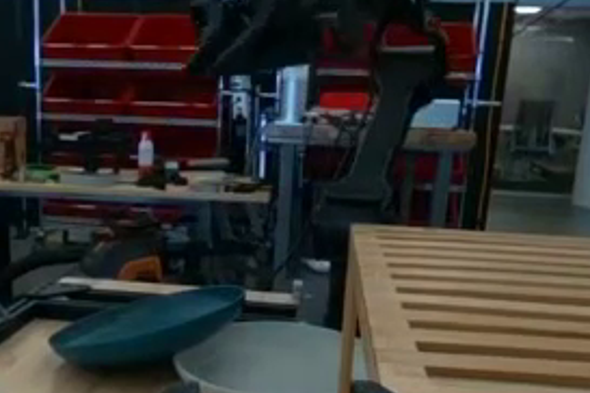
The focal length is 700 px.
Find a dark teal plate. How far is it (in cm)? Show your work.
Position in the image: (137, 333)
Edge pixels: (64, 357), (241, 302)
Size in pixels = sqrt((241 - 64)^2 + (357 - 302)^2) = 185 px
Physical size: about 17.1 cm
Distance from the camera = focal length * physical size / size in pixels = 700 * 17.1 / 185 = 64.7 cm
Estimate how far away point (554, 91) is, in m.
4.810
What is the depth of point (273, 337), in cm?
72.7
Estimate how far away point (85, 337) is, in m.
0.640
